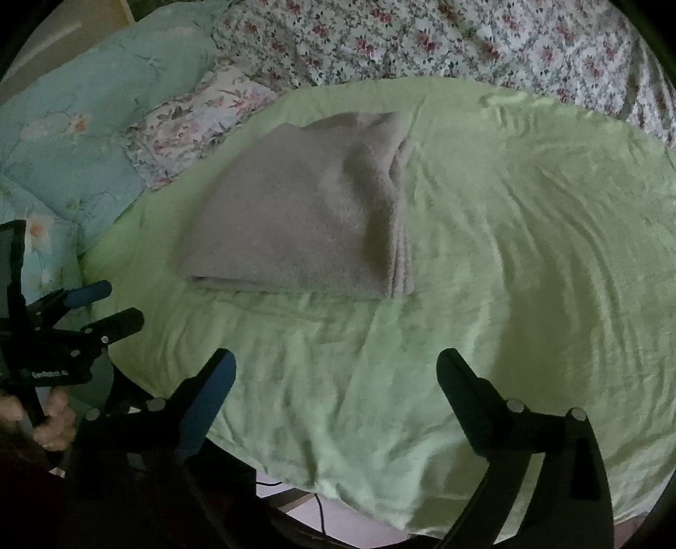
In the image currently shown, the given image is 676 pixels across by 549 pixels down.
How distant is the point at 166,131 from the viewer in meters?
0.453

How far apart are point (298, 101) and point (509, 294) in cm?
57.2

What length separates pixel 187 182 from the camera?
0.463m

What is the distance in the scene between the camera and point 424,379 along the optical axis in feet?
0.518

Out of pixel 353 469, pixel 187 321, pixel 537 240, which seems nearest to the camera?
pixel 353 469

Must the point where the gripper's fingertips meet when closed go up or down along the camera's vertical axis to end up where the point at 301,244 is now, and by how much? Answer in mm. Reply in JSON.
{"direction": "up", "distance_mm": 65}

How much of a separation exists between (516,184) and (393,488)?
32.4 centimetres

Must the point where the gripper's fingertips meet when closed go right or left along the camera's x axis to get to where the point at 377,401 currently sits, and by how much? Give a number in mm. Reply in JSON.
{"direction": "right", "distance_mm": 28}

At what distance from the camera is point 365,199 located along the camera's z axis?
0.205m

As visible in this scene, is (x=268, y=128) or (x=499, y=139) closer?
(x=499, y=139)

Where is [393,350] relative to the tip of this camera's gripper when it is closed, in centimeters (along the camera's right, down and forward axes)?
(4.1, 1.2, 4.5)

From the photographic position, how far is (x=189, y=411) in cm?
6.7

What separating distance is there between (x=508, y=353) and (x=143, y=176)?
0.755 m

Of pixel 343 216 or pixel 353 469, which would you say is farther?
pixel 343 216

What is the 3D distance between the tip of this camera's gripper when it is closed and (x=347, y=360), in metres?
0.053

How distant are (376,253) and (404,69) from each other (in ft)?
1.727

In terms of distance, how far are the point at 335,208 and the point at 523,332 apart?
179mm

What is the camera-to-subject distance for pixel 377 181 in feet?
0.660

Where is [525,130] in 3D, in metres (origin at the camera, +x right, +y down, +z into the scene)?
(0.310, -0.241, 0.284)

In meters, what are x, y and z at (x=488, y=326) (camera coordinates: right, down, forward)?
(0.115, 0.035, 0.168)

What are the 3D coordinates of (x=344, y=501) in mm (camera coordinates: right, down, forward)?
(8, 152, 132)

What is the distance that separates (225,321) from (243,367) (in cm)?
5.0

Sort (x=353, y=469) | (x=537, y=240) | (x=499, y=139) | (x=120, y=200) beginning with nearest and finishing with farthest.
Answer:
1. (x=353, y=469)
2. (x=537, y=240)
3. (x=499, y=139)
4. (x=120, y=200)

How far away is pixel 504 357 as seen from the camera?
0.151 meters

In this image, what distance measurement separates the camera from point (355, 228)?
7.99 inches

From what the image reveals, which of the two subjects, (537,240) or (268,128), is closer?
(537,240)

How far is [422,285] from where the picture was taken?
0.649ft
